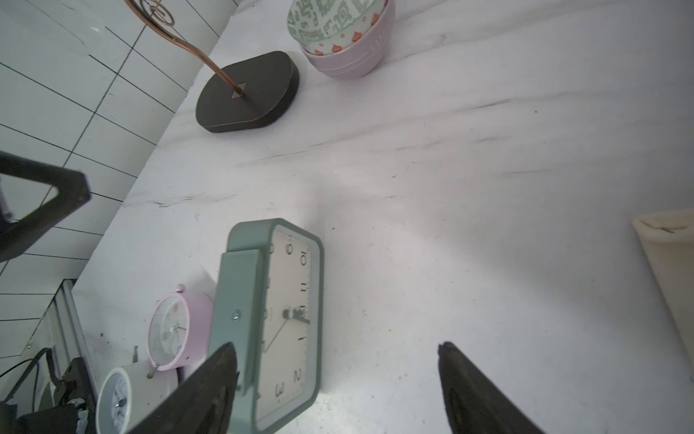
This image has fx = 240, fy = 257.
Q1. How far do I need to slide sideways to line up with the clock near (268,302), in cm? Round it.
A1. 5 cm to the left

Q2. The clock near (268,302) — depth, in cm? Round it.
A2. 18 cm

